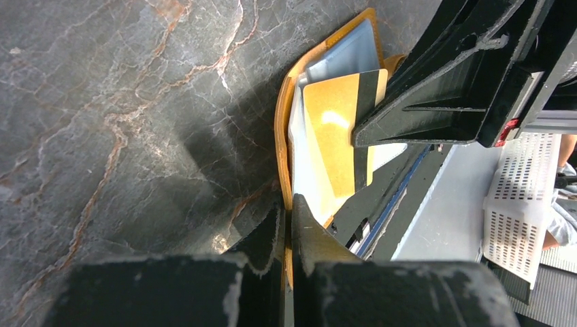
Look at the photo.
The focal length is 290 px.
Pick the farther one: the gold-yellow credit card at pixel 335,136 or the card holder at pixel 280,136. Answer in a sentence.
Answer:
As for the gold-yellow credit card at pixel 335,136 and the card holder at pixel 280,136, the farther away is the gold-yellow credit card.
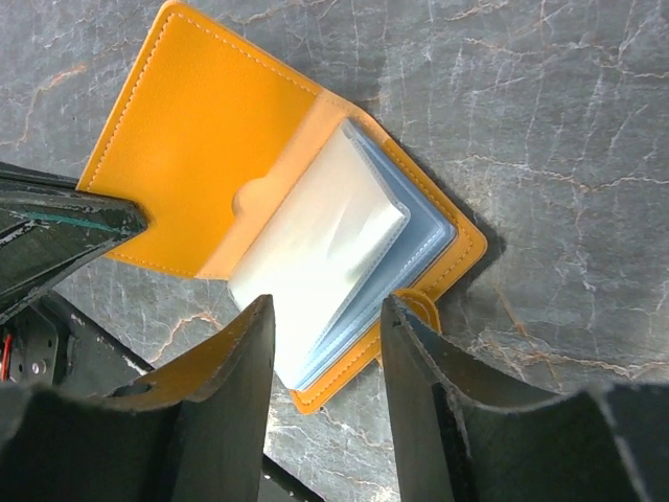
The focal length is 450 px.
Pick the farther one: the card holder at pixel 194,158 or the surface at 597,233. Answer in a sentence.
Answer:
As for the card holder at pixel 194,158 and the surface at 597,233, the farther away is the card holder at pixel 194,158.
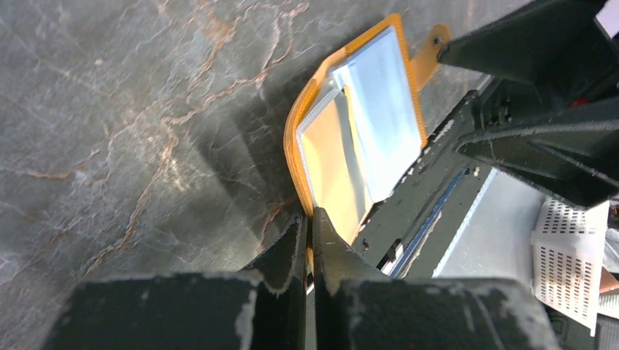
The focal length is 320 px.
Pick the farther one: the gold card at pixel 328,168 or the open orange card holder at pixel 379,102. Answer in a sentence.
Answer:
As for the gold card at pixel 328,168 and the open orange card holder at pixel 379,102, the farther away is the open orange card holder.
